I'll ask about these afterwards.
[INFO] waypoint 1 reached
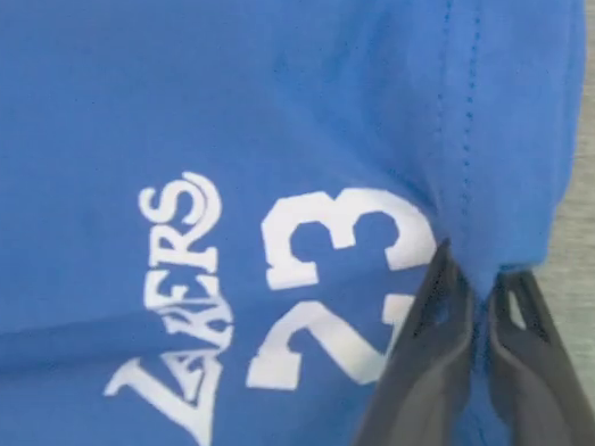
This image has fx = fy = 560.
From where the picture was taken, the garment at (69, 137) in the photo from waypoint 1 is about 4.5 in away.
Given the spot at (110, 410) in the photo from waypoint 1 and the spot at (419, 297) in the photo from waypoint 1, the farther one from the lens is the spot at (110, 410) in the photo from waypoint 1.
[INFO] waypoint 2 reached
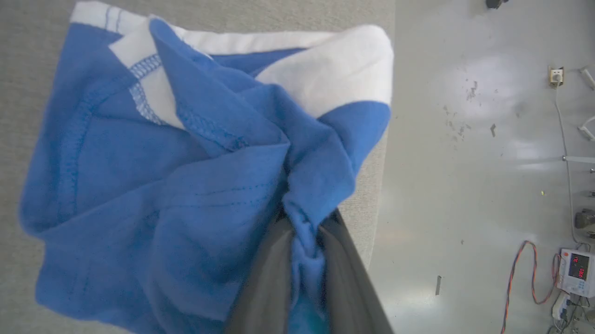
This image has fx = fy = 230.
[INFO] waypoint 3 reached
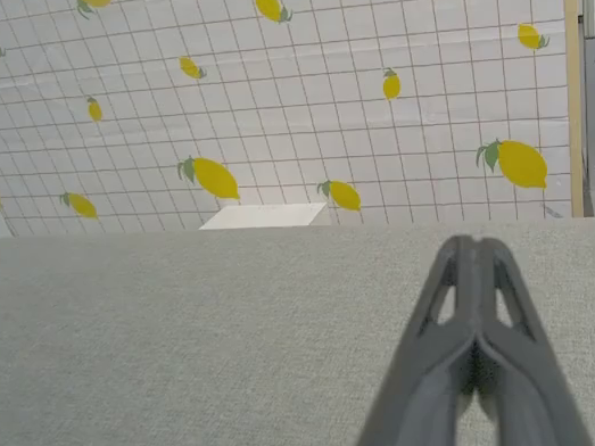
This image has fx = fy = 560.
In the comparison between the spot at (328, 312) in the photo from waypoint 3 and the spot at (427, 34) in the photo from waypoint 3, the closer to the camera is the spot at (328, 312) in the photo from waypoint 3.
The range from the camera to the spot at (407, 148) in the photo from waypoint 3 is 36.9 in.
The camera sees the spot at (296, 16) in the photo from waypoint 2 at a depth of 7.2 in.
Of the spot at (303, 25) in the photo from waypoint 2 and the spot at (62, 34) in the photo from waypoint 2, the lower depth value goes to the spot at (62, 34) in the photo from waypoint 2.
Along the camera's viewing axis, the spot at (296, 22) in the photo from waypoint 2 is 7.2 in out.
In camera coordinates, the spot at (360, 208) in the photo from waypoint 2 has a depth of 10.1 in.
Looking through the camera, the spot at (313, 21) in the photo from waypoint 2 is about 7.5 in away.
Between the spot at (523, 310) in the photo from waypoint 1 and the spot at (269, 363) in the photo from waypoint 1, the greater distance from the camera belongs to the spot at (269, 363) in the photo from waypoint 1.
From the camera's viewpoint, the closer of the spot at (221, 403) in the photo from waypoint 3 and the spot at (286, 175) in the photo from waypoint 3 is the spot at (221, 403) in the photo from waypoint 3.
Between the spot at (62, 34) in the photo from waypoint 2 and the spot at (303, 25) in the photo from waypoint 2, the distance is 6.1 in.
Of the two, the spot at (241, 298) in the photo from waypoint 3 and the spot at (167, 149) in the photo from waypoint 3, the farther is the spot at (167, 149) in the photo from waypoint 3.
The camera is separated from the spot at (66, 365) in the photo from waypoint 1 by 4.7 in.
